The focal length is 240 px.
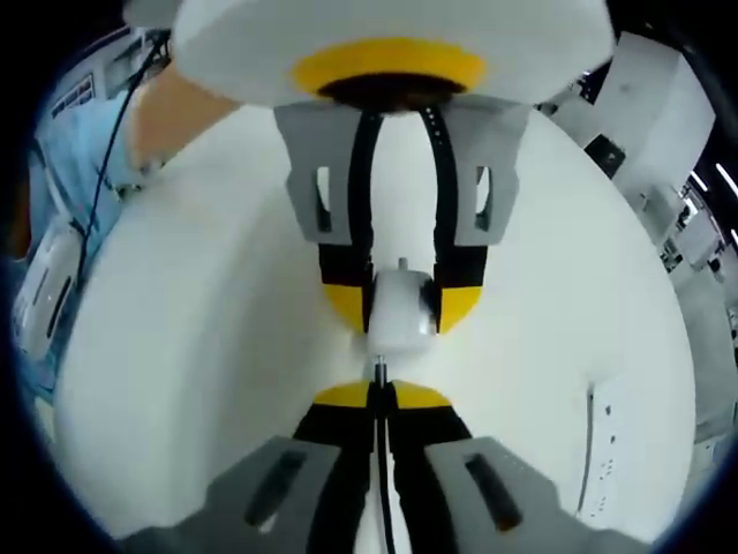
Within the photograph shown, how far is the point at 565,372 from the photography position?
14.8 cm

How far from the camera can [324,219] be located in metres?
0.105

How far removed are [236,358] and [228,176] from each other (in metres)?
0.216

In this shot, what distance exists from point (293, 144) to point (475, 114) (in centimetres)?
6.8

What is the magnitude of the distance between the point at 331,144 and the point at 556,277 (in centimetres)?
24.4

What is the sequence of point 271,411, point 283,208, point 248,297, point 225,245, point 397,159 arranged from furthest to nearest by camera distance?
point 397,159 > point 283,208 > point 225,245 > point 248,297 > point 271,411

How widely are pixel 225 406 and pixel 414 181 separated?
26.8 centimetres

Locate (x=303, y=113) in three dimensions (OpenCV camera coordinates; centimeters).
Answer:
(-2.7, -6.0, 7.1)

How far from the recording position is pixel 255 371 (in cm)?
12.7

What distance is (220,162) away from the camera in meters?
0.245

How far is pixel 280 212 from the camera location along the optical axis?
0.661ft

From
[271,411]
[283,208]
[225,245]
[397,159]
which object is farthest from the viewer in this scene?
[397,159]

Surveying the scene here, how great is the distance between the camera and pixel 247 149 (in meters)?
0.265

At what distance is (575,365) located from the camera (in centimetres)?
15.2

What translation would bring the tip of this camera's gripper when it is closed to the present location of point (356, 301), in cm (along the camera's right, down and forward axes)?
(-2.3, -4.3, 0.1)

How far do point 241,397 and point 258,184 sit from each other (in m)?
0.207

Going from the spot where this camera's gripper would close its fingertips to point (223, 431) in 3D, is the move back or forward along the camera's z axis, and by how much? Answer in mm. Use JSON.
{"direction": "back", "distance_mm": 26}

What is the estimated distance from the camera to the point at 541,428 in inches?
4.80

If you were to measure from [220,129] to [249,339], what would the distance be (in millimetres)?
408

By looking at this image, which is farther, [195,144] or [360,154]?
[195,144]

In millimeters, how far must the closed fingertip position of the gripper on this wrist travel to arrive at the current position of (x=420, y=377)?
19

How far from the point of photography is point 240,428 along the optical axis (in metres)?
0.105

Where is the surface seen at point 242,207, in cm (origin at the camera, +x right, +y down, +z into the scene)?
(-13.1, -6.9, 20.1)

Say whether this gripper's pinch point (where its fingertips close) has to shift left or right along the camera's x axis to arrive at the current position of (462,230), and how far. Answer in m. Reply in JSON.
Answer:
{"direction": "right", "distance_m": 0.024}

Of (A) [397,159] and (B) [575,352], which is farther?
(A) [397,159]

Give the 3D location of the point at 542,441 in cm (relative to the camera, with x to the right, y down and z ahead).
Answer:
(11.9, 11.9, 11.6)

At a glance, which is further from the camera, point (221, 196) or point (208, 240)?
point (221, 196)
